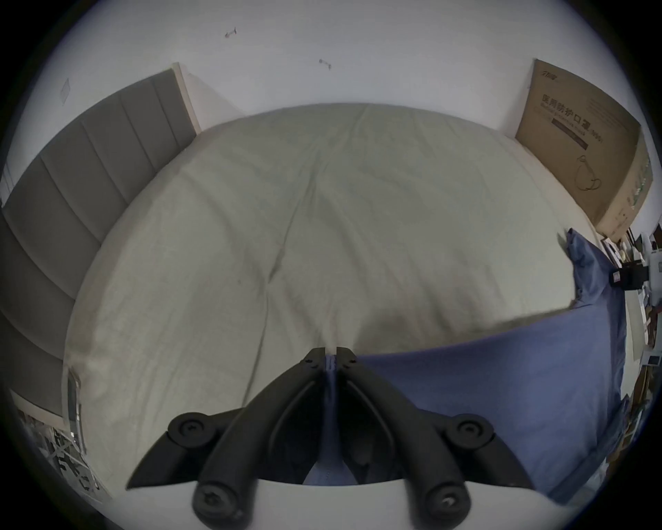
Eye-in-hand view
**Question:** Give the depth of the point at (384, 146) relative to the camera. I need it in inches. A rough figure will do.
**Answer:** 13 in

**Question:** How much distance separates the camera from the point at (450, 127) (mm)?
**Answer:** 425 mm

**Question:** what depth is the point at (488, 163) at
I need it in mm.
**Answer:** 305 mm

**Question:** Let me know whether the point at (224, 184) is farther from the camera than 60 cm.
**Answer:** no

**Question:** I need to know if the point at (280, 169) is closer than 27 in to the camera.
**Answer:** yes

